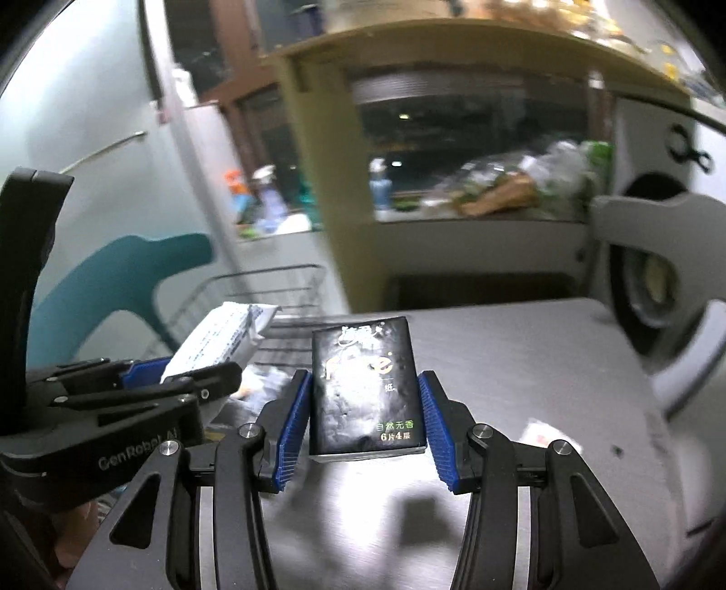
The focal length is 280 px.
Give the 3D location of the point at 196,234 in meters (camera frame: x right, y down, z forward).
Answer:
(-0.276, -0.119, 0.402)

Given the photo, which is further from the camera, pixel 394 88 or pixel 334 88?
pixel 394 88

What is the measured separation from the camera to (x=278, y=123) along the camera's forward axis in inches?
36.67

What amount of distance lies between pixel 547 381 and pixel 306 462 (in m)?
0.32

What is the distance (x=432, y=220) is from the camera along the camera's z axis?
882mm

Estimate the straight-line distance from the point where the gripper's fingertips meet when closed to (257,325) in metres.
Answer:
0.10

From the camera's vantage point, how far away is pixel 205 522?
0.23 meters

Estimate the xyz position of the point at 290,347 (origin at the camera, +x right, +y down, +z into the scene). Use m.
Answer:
(-0.114, 0.070, 0.445)

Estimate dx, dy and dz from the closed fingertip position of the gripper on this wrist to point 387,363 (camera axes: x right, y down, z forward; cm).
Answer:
(1.1, -1.2, -1.2)

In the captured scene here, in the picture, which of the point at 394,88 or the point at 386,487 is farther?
the point at 394,88

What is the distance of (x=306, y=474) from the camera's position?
27.7 centimetres

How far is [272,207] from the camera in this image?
1099 mm

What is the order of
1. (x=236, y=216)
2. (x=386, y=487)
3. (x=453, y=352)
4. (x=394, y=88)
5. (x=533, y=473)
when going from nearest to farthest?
(x=533, y=473) < (x=386, y=487) < (x=453, y=352) < (x=394, y=88) < (x=236, y=216)

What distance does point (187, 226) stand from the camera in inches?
36.21

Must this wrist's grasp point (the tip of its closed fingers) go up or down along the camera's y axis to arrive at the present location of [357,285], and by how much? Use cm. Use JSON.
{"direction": "up", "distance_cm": 8.5}

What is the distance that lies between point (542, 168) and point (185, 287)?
4.592 feet

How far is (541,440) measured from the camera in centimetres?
23.3

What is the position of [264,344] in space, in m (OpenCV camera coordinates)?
(-0.166, 0.067, 0.464)

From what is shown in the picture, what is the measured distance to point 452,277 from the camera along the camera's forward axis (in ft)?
3.21

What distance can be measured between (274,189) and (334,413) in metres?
1.14

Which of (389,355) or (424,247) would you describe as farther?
(424,247)

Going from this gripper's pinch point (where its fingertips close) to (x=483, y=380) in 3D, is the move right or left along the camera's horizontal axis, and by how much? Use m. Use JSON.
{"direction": "right", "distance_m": 0.156}

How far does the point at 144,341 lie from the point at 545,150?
1601mm

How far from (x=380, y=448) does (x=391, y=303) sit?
3.115ft

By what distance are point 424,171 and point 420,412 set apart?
3.306 ft

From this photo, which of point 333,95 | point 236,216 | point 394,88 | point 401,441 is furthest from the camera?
point 236,216

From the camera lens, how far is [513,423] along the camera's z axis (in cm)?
26.6
